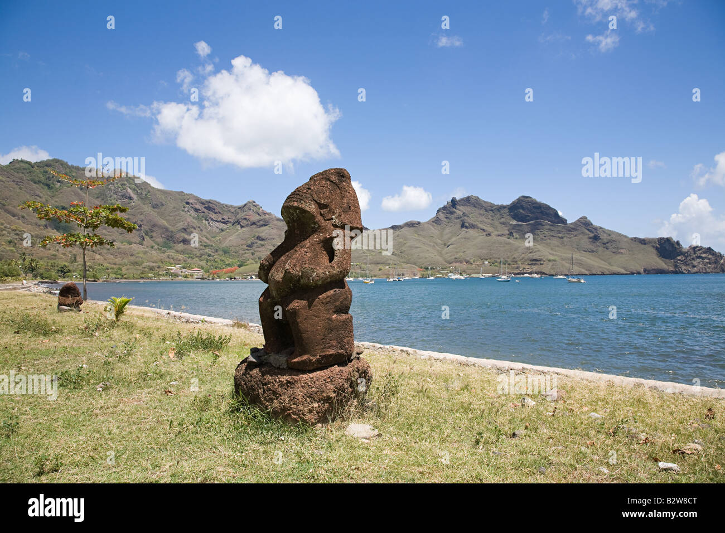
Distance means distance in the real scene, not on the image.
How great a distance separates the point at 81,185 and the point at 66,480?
27947mm

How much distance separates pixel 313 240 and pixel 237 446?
3323mm

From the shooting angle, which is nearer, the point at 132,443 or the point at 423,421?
the point at 132,443

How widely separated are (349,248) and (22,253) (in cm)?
8636

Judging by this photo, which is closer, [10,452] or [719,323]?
[10,452]

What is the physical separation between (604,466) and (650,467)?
0.59 meters

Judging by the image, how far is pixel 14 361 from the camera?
355 inches

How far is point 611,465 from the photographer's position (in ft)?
17.1

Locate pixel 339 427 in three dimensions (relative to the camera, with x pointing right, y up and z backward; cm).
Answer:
(-36, -248, -603)

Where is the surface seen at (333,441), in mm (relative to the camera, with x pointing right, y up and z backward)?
(-414, -2473, -5527)

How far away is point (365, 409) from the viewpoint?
6.74 meters

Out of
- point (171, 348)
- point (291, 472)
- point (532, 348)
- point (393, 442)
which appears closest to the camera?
point (291, 472)

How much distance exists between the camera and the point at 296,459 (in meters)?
4.99

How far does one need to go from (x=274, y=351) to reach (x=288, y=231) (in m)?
2.22

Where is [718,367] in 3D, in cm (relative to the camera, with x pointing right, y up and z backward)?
(1469, -418, -1612)

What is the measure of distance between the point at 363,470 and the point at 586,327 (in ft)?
94.7

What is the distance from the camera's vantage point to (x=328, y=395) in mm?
6094

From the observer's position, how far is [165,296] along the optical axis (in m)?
62.7

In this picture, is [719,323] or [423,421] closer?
[423,421]

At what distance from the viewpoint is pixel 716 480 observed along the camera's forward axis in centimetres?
482

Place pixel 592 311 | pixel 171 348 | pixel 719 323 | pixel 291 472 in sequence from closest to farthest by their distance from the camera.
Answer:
pixel 291 472 < pixel 171 348 < pixel 719 323 < pixel 592 311

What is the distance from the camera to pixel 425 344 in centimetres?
2070
